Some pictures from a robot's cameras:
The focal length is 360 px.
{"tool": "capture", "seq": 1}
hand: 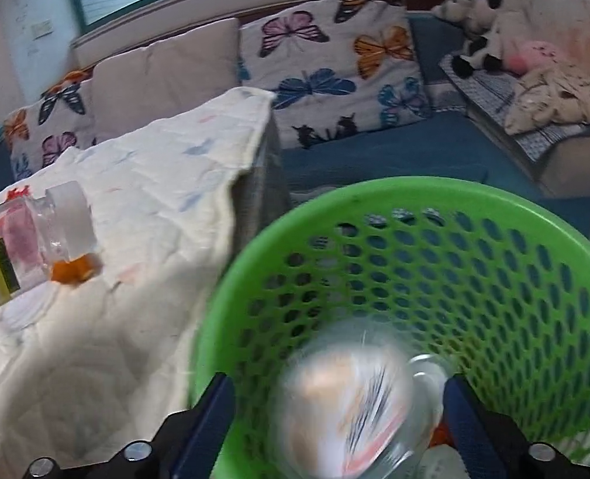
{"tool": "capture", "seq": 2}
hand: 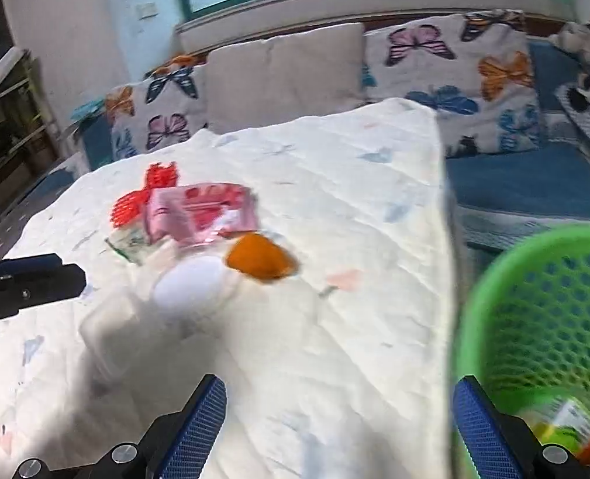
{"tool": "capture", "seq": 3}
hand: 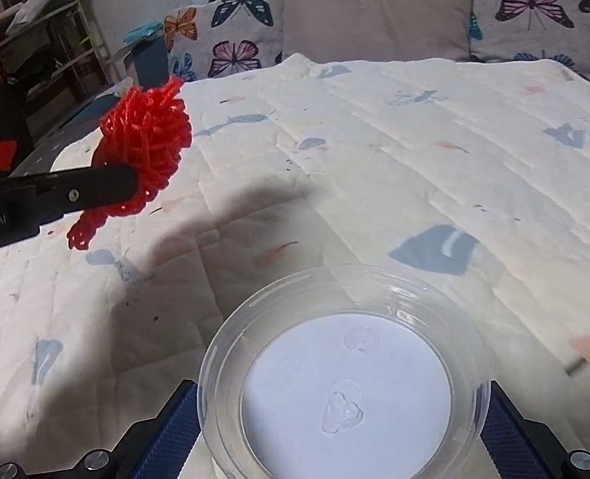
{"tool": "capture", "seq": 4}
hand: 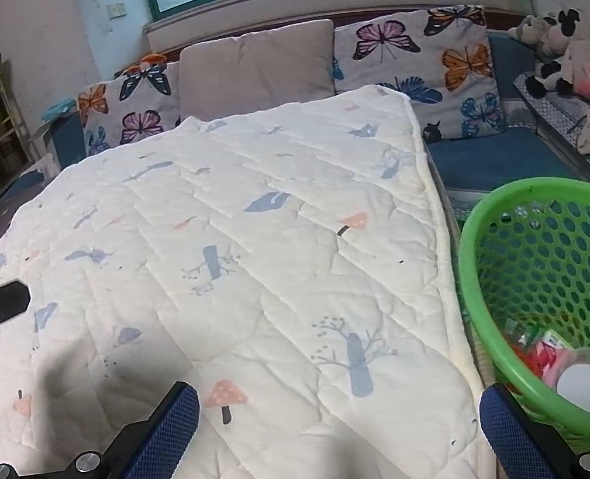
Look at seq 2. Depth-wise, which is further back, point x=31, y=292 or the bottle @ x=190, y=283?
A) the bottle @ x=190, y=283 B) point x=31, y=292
A

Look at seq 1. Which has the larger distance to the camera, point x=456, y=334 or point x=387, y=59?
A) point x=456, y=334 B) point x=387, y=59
B

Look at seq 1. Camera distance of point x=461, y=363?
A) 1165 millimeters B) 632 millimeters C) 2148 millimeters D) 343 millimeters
D

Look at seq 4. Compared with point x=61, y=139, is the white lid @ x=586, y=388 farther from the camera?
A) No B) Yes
A

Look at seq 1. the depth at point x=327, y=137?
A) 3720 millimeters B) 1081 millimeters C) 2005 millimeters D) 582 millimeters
B

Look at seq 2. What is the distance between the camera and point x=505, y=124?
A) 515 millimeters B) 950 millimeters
B

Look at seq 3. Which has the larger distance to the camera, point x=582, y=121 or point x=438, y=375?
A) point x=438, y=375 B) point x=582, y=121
B

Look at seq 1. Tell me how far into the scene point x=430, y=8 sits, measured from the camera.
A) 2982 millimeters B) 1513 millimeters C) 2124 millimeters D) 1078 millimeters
D

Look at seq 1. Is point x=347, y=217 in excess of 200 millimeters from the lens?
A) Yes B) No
A

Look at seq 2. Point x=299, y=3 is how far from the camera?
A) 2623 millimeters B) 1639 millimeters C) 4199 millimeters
B

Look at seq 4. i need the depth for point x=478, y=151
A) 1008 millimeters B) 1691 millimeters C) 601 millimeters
A

